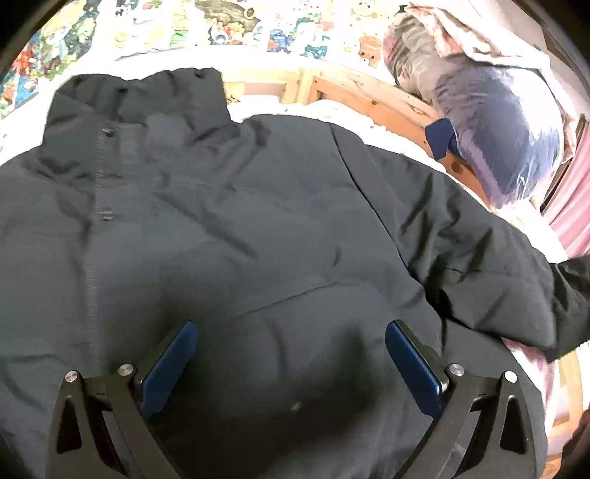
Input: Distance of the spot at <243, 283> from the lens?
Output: 14.0 cm.
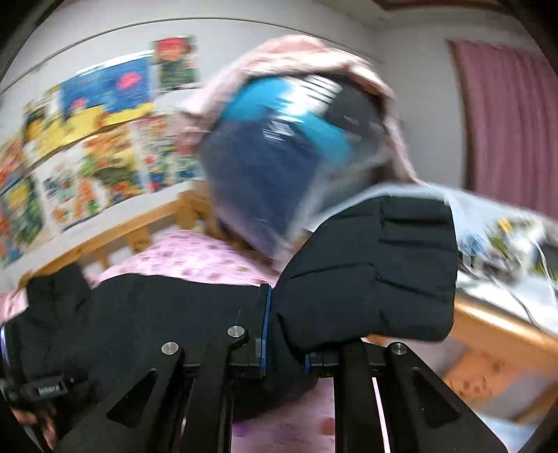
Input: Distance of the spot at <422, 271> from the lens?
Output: 9.4 cm.
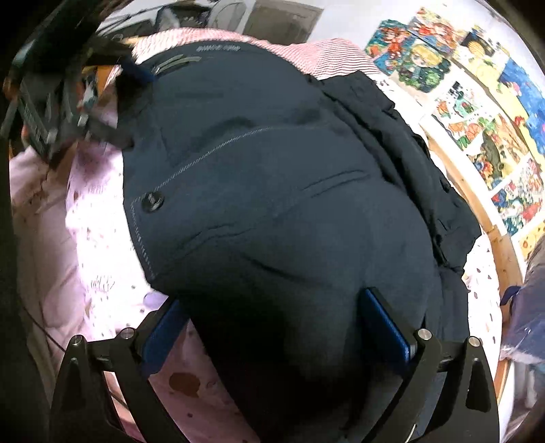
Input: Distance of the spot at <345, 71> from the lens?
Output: 45.4 cm.
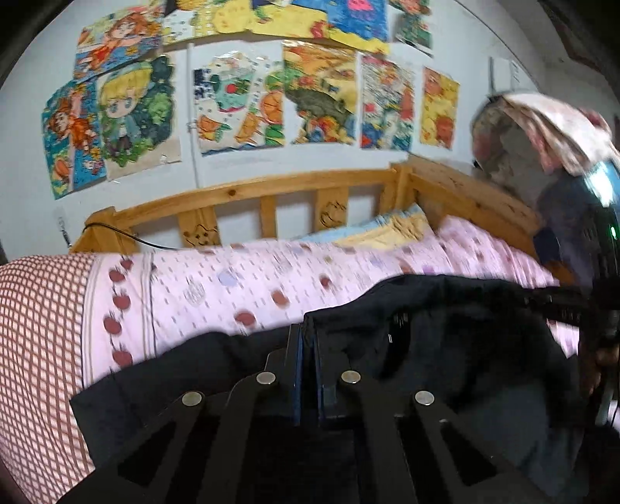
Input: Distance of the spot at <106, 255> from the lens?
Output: 19.0 cm.
